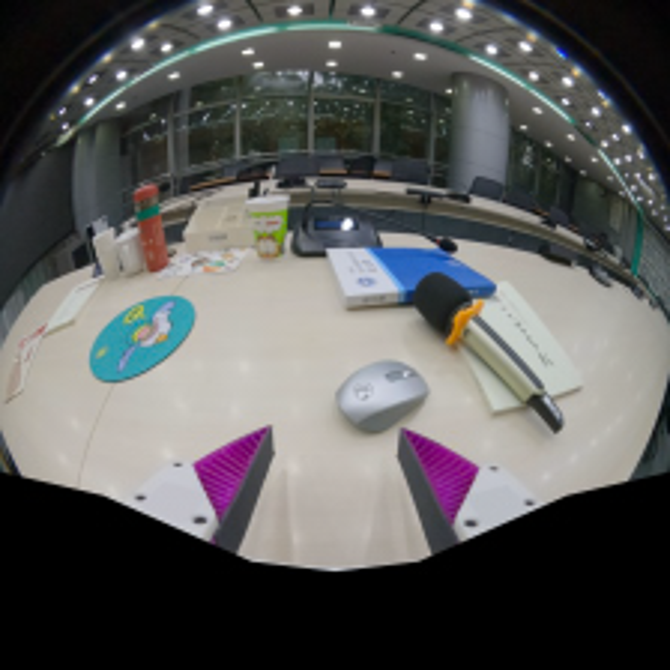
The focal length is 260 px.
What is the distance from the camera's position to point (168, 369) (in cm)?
28.5

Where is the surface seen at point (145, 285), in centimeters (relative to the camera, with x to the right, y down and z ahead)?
(-43.5, -11.1, 47.2)

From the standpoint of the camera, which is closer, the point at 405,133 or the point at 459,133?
the point at 459,133

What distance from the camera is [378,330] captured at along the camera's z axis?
1.184ft

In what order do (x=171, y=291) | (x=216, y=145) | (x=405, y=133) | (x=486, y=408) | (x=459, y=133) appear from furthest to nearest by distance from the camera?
(x=405, y=133) > (x=216, y=145) > (x=459, y=133) > (x=171, y=291) > (x=486, y=408)

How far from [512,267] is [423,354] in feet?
1.799

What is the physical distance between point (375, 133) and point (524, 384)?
217.95 inches

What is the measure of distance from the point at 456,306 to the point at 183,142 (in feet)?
18.313

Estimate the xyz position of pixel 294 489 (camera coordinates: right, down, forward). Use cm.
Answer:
(-3.4, 12.9, 18.9)

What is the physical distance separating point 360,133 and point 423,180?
99.75 inches

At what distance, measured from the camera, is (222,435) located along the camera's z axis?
0.735ft

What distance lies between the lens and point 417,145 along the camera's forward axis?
165.42 inches

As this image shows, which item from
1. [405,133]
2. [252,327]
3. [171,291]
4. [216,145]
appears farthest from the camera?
[405,133]

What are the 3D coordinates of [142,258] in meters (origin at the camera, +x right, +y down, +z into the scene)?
(-0.508, -0.198, 0.524)

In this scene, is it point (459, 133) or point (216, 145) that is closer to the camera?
point (459, 133)

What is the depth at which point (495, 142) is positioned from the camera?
2.436m

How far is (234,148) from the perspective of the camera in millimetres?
3654

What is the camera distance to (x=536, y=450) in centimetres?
20.0

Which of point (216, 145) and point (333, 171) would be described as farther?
point (216, 145)

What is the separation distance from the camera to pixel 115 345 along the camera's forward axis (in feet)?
1.015

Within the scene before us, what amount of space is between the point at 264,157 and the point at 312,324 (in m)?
5.072

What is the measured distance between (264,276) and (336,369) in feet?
0.896

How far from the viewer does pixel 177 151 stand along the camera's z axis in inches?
130.77
